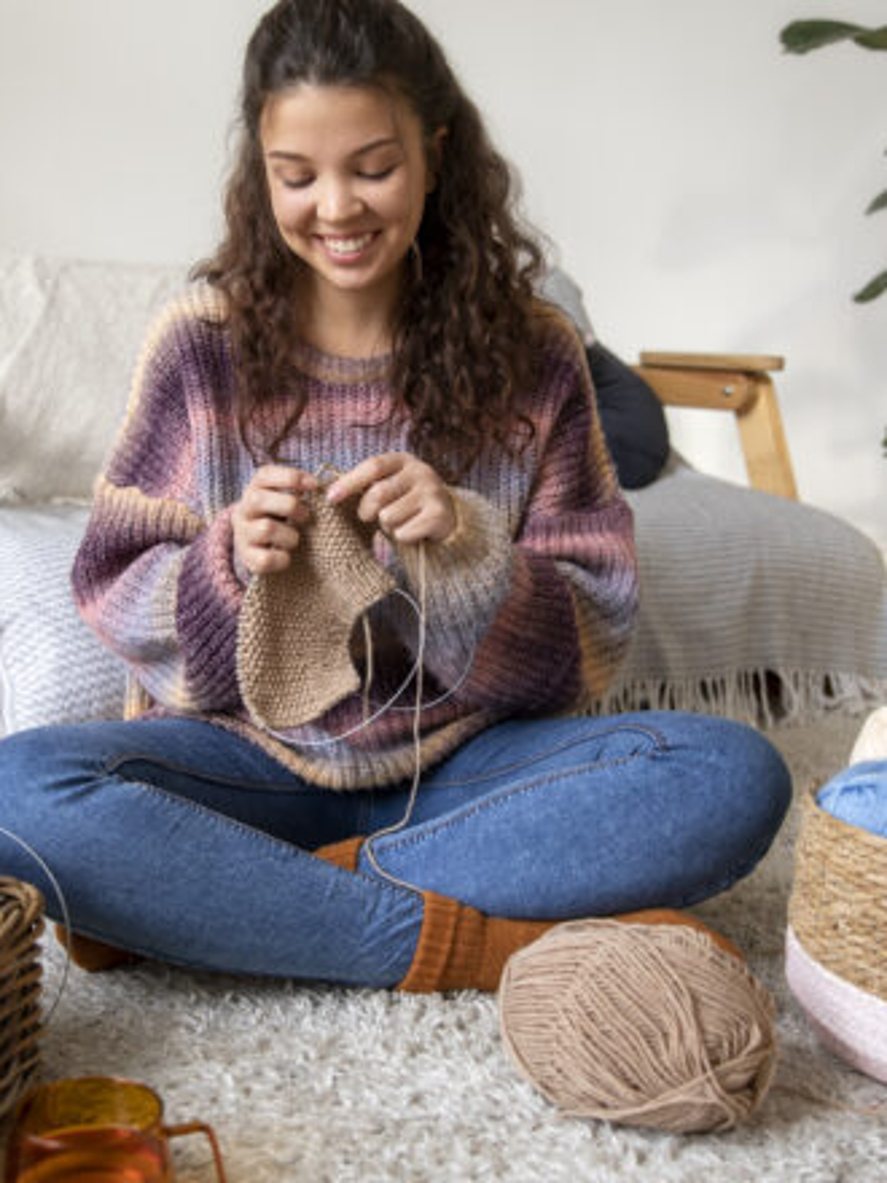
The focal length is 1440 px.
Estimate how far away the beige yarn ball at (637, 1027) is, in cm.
86.2
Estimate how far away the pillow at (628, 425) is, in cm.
198.6
